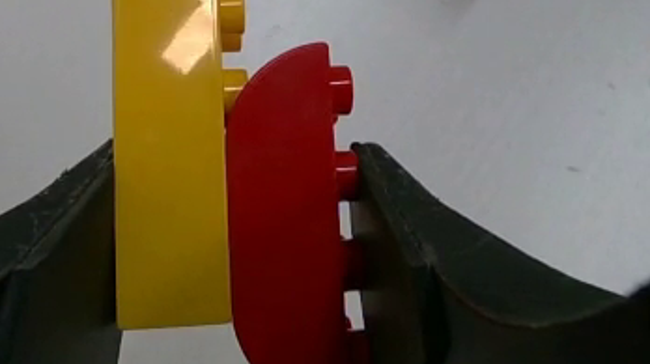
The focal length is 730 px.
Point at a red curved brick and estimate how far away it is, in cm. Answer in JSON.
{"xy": [290, 234], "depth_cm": 12.4}
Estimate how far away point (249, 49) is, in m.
0.329
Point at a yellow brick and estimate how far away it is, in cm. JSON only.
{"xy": [169, 150], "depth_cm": 12.6}
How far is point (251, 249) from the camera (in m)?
0.124
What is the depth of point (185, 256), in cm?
12.2
